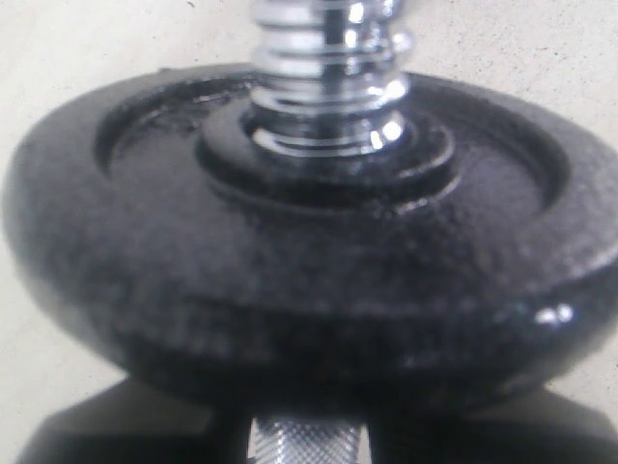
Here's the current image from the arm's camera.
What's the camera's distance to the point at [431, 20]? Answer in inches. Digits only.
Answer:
9.7
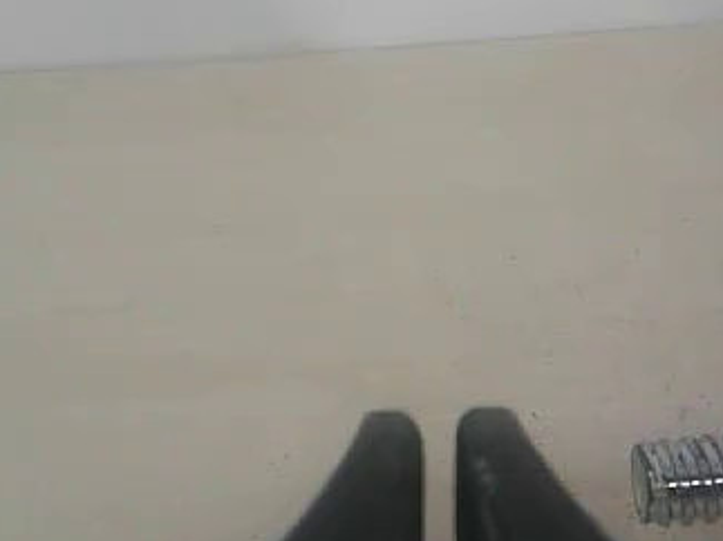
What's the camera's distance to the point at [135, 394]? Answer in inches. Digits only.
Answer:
16.9
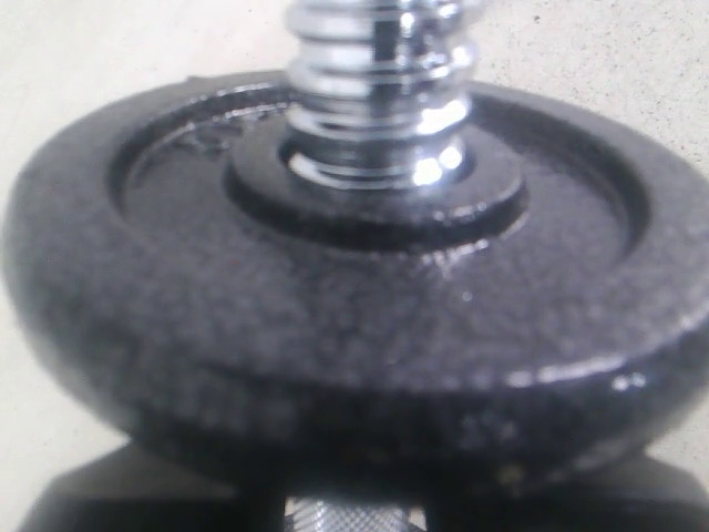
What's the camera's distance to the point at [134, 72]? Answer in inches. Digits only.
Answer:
11.4
